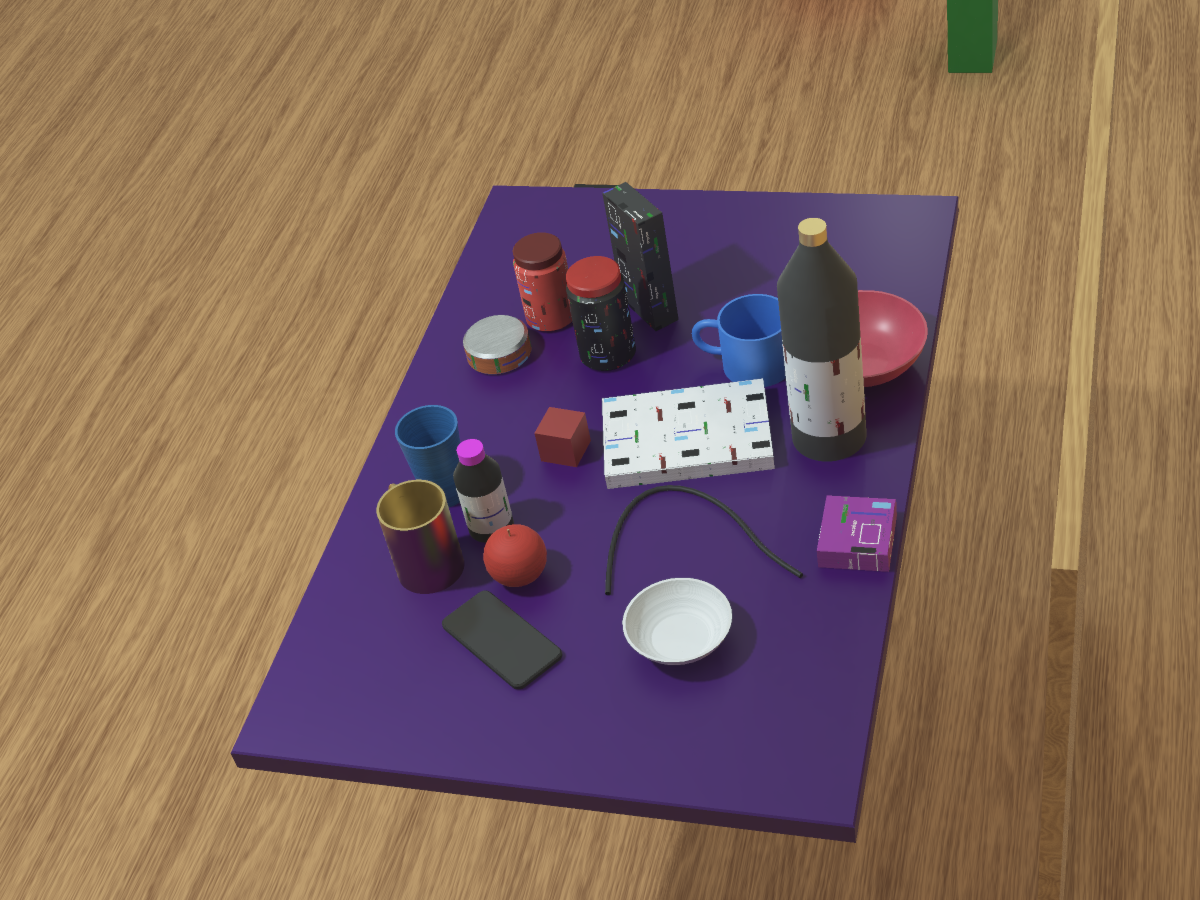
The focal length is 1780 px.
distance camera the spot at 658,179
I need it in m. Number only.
4.03
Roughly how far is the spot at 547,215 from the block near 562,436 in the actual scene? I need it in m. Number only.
0.51
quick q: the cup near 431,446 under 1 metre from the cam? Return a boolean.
False
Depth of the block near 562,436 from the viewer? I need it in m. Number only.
2.11
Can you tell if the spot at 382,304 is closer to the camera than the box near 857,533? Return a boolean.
False
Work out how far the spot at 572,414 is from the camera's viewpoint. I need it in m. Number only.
2.14
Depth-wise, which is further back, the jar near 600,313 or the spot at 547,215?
spot at 547,215
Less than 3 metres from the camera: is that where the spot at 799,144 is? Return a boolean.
False
